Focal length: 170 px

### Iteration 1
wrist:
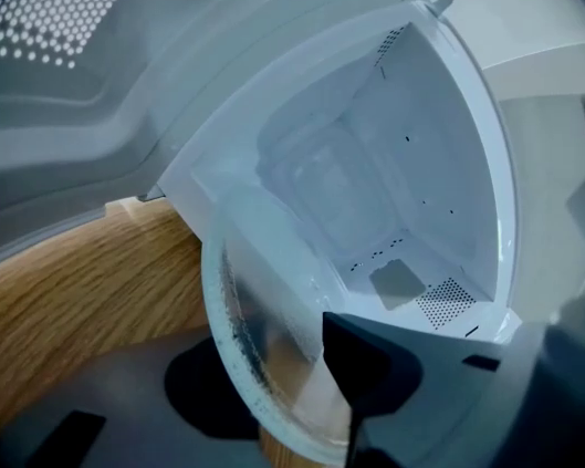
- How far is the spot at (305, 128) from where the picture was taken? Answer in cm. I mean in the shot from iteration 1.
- ~25.1 centimeters

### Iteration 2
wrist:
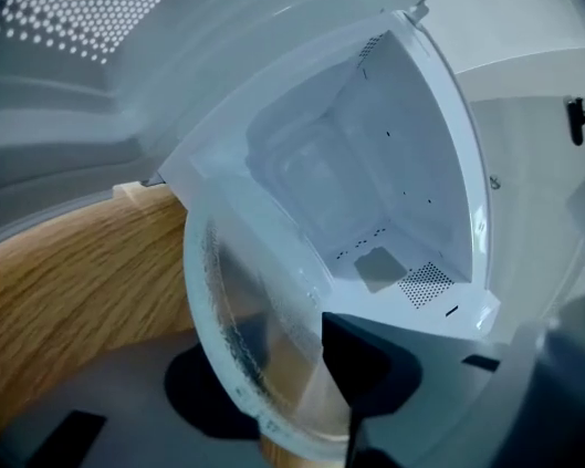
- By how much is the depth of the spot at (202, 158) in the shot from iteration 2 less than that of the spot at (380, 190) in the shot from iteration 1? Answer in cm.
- 19.8 centimeters
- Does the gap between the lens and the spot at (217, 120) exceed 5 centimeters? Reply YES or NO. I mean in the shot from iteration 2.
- YES
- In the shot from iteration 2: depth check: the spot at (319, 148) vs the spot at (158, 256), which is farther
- the spot at (319, 148)
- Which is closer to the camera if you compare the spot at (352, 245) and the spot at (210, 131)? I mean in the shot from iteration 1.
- the spot at (210, 131)
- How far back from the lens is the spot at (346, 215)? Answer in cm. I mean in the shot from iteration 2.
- ~36.1 centimeters
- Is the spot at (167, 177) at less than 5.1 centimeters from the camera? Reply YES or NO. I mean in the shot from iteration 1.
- NO
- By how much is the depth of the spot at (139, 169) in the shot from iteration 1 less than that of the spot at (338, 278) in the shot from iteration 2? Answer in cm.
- 25.7 centimeters
